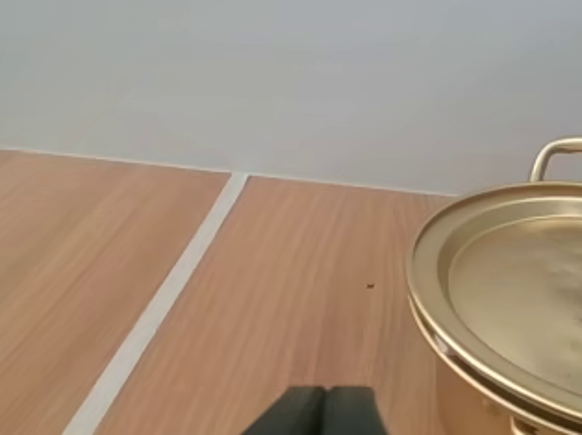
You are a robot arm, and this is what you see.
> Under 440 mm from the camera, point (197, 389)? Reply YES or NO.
YES.
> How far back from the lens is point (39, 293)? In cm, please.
39.6 cm.
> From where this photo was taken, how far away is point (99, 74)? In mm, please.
508 mm.
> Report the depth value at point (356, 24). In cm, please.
44.7 cm.
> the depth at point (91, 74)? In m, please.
0.510 m.
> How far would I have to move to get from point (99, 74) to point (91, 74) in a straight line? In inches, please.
0.2 in.
